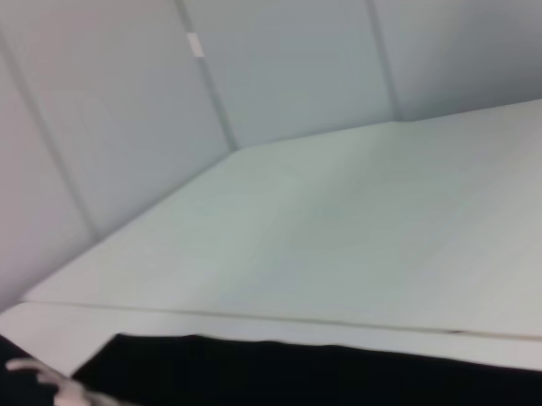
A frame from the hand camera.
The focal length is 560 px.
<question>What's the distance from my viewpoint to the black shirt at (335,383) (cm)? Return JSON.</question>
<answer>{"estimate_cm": 44.1}</answer>
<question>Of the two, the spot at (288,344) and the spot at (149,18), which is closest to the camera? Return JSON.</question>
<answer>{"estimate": "spot at (288,344)"}</answer>
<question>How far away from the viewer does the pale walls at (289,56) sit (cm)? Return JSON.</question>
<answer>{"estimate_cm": 111.6}</answer>
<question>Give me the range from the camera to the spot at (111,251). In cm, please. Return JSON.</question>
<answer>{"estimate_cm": 96.3}</answer>
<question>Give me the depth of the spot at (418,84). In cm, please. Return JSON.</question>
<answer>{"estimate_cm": 102.5}</answer>
